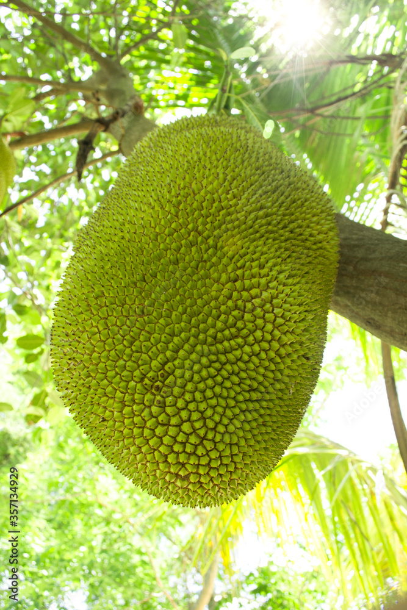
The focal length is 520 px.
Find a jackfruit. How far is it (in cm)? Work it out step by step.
Position in the image: (198, 311)
Endpoints: (167, 497), (228, 119)
Size in pixels = √((228 - 167)² + (497 - 119)²) = 383 px
Physical size ≈ 42.0 cm
Distance = focal length · physical size / size in pixels = 520 · 42.0 / 383 = 57.0 cm
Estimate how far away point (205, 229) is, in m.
0.58
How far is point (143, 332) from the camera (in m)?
0.56
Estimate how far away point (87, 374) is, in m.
0.57
